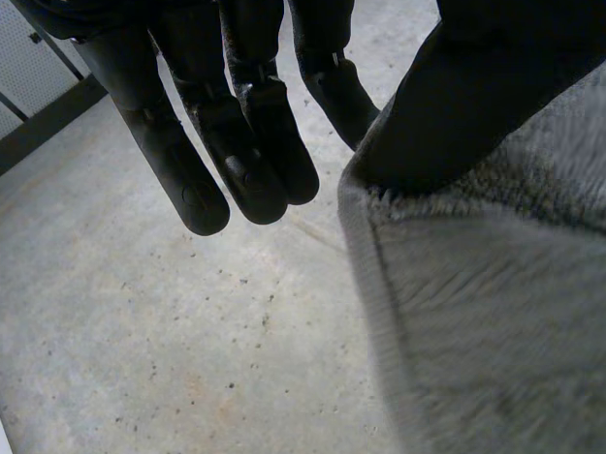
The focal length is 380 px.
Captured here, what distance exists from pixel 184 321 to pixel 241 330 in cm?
11.1

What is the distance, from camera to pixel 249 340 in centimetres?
58.5

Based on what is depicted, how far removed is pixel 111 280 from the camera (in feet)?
2.446

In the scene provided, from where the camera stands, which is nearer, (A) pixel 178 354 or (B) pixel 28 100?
(A) pixel 178 354

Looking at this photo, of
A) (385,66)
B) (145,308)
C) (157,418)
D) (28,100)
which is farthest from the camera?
(28,100)

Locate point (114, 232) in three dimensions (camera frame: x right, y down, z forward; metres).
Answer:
(-0.407, 0.013, 0.823)

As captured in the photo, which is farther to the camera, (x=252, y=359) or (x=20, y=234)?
(x=20, y=234)

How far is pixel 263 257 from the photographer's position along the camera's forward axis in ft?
2.188

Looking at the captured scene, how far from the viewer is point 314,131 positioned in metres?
0.824

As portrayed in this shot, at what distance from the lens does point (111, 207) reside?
87.9 centimetres

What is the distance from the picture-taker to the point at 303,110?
878mm

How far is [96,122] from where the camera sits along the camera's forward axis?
44.74 inches

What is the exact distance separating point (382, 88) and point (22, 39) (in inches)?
37.91

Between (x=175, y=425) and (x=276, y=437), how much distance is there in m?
0.158

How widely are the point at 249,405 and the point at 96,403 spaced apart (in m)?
0.266

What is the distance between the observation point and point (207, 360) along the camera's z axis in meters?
0.586

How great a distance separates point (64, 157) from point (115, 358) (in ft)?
2.306

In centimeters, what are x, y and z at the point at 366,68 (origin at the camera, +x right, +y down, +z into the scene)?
(15.2, -37.8, 90.2)

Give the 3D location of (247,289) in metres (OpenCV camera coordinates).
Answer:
(-0.093, 0.106, 0.639)

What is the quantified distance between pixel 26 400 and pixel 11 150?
797 mm

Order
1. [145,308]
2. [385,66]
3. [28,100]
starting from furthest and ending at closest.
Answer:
[28,100], [385,66], [145,308]

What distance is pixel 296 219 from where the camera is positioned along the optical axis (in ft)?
2.285

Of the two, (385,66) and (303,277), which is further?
(385,66)
